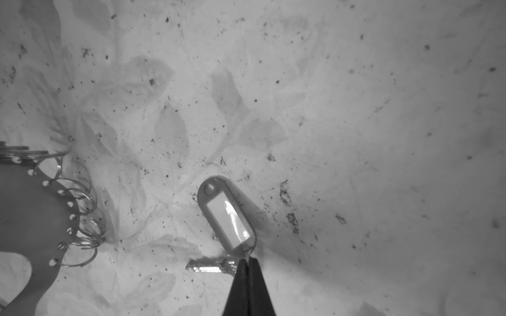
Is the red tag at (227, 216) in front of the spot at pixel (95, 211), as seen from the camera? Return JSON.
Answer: {"result": true}
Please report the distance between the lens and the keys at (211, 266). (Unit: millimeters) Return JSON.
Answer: {"result_mm": 123}
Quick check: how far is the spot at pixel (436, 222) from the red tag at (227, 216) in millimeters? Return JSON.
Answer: {"result_mm": 111}
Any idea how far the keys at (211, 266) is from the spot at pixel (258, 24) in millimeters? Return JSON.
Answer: {"result_mm": 141}
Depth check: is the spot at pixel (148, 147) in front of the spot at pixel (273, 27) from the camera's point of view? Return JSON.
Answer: {"result": false}
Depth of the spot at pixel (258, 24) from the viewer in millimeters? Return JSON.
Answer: {"result_mm": 93}
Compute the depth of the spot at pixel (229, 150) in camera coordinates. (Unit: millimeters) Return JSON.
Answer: {"result_mm": 107}
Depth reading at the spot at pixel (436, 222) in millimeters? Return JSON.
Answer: {"result_mm": 91}
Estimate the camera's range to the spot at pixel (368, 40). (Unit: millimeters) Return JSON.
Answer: {"result_mm": 84}
